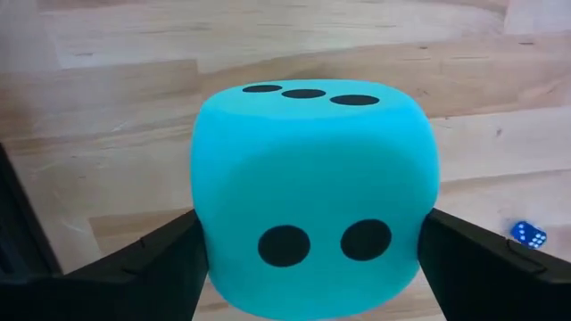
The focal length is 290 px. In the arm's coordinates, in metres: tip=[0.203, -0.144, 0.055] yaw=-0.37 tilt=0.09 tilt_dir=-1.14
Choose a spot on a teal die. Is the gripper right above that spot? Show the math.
Teal die: pixel (311, 196)
Where the gripper would land: (314, 213)
Gap right in the image ≈ -0.005 m
Gap up in the image ≈ 0.021 m
Image right, in the arm's axes = (cos(yaw), sin(yaw)) = (cos(-0.37), sin(-0.37)) = (0.932, -0.362)
Image up, in the arm's axes = (-sin(yaw), cos(yaw)) = (0.362, 0.932)
Move = gap right × image right + gap up × image up = -0.005 × (0.932, -0.362) + 0.021 × (0.362, 0.932) = (0.003, 0.021) m
Target = tip + move = (0.203, -0.144) + (0.003, 0.021) = (0.206, -0.123) m
Length of the move = √(0.003² + 0.021²) = 0.021 m
Lined up (within 0.02 m)? 0.021 ≥ 0.02, so no
